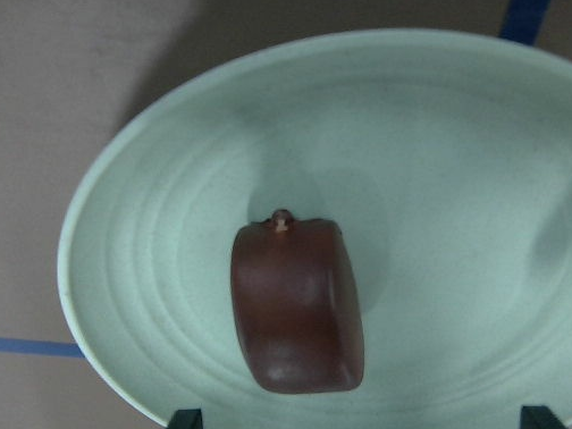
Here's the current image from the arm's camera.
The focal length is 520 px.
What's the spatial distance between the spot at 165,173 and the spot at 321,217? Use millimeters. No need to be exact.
approx. 51 mm
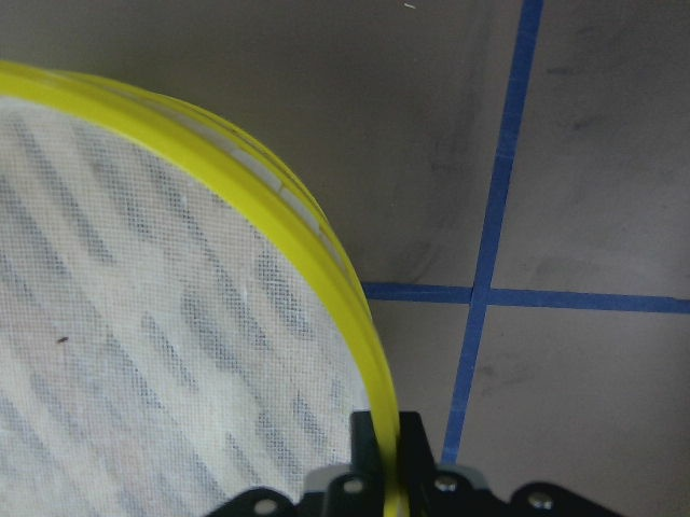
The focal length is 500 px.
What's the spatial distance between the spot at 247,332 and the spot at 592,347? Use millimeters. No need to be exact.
approx. 218 mm
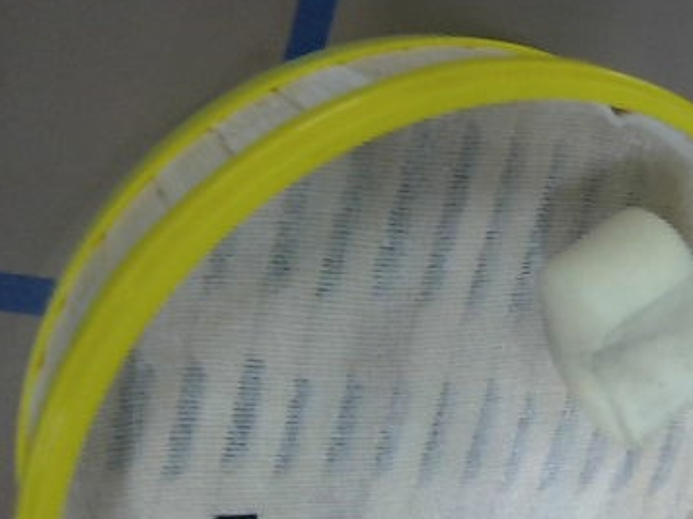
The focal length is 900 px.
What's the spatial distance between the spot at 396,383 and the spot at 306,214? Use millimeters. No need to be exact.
approx. 55 mm
